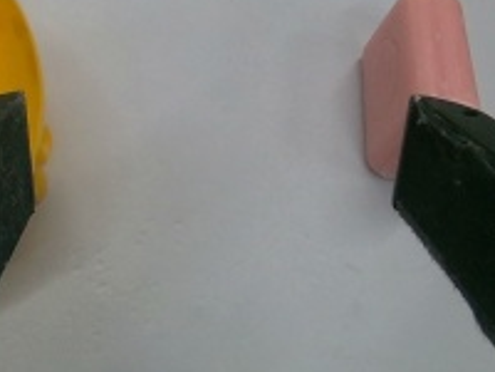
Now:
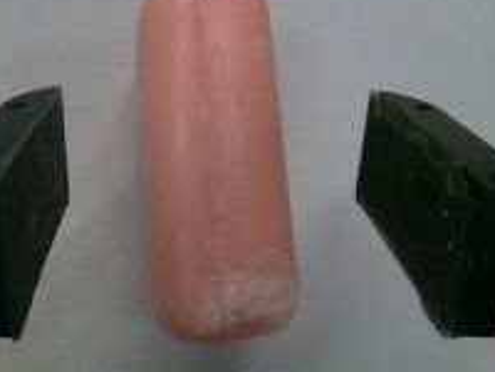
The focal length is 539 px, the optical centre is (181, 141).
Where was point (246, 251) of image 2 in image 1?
[463, 91]
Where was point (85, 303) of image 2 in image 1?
[330, 160]
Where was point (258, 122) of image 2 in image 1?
[465, 47]
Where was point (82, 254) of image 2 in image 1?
[329, 135]
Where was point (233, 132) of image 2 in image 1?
[454, 47]
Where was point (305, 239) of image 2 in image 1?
hidden
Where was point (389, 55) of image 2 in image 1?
out of view
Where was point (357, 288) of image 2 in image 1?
hidden
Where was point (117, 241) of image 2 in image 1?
[348, 134]
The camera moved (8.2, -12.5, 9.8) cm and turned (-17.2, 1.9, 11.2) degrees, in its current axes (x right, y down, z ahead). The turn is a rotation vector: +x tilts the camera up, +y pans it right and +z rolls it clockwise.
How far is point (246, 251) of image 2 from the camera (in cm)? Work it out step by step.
In image 1: (463, 91)
Lens distortion: small
Without the rotation = (463, 91) rotated by (17.2, -1.9, -11.2) degrees = (433, -138)
Disparity in y = -138 - 251 = -389 px
Pixels from centre = -138 - 141 = -279 px
Depth = (focal length * move down - pixels from centre * move ahead) / disparity = (539 * (-12.5) - (-279) * 9.8) / (-389) = (-6737.5 - (-2734.2)) / (-389) = -4003.3 / (-389) = 10.3 cm
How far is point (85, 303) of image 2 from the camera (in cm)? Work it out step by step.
In image 1: (330, 160)
Lens distortion: small
Without the rotation = (330, 160) rotated by (17.2, -1.9, -11.2) degrees = (302, -33)
Disparity in y = -33 - 303 = -336 px
Pixels from centre = -33 - 141 = -174 px
Depth = (focal length * move down - pixels from centre * move ahead) / disparity = (539 * (-12.5) - (-174) * 9.8) / (-336) = (-6737.5 - (-1705.2)) / (-336) = -5032.3 / (-336) = 15.0 cm
